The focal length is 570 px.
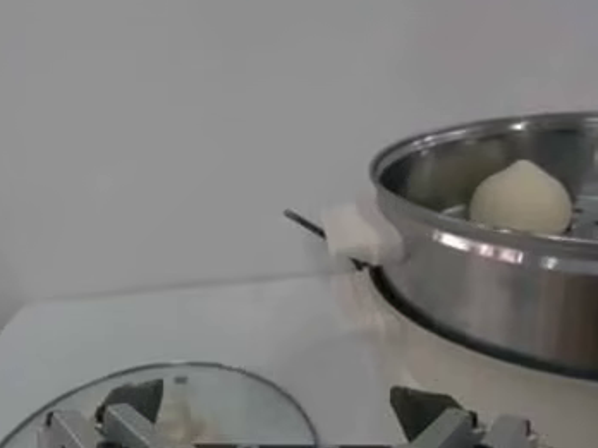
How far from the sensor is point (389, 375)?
41.6 cm

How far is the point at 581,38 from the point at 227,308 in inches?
19.34

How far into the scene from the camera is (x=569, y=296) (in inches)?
11.04

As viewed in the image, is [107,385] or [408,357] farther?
[107,385]

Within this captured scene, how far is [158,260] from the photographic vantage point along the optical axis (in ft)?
2.307

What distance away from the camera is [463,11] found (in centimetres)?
62.9

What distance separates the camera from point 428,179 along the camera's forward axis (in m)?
0.474

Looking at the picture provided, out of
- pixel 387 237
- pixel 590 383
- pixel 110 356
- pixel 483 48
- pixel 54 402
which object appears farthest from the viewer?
pixel 483 48

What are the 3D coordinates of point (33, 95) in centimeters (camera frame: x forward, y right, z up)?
(62.1, -29.9, 14.5)

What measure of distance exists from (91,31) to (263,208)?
27.4cm

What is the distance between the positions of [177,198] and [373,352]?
11.53 inches

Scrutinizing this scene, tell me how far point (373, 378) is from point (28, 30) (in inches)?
20.09

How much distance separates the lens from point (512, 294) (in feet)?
0.972

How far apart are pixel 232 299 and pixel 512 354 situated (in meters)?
0.423

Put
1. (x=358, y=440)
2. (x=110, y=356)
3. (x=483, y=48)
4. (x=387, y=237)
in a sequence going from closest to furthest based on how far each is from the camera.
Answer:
(x=387, y=237), (x=358, y=440), (x=110, y=356), (x=483, y=48)

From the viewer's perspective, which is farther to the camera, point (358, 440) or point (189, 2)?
point (189, 2)

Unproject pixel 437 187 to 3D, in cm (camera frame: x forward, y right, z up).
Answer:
(47.8, 11.2, 2.9)

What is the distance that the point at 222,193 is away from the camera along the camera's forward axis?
678mm

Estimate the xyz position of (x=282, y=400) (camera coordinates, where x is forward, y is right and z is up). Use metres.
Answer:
(0.504, -0.015, -0.160)

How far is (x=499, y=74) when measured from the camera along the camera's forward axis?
0.657 meters

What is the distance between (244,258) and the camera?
71.1cm

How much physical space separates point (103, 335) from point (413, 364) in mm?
395

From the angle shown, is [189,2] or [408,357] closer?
[408,357]
